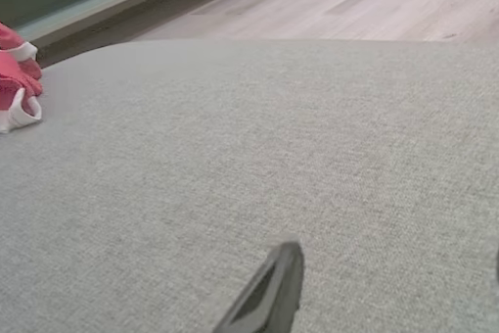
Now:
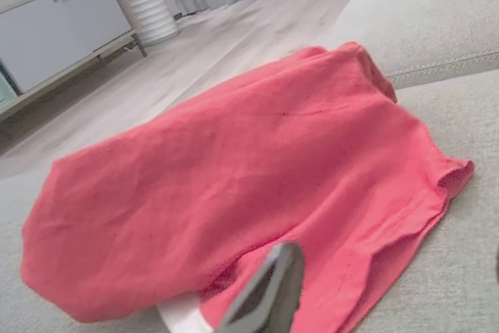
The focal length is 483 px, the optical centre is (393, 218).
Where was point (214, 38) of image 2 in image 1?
out of view
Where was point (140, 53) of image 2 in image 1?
out of view
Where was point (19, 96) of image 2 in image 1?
out of view
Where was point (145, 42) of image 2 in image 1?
out of view
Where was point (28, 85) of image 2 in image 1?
out of view
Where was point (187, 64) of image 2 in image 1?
out of view
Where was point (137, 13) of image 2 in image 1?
out of view
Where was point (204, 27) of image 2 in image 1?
out of view
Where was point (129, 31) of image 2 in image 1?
out of view
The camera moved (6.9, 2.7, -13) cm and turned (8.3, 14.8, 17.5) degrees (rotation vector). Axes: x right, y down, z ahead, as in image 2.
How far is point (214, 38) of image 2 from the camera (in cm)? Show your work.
Same point in image 1: out of view, so can't triangulate
Estimated depth ≈ 273.3 cm
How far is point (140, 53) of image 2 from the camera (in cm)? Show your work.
Same point in image 1: out of view, so can't triangulate
Estimated depth ≈ 302.2 cm
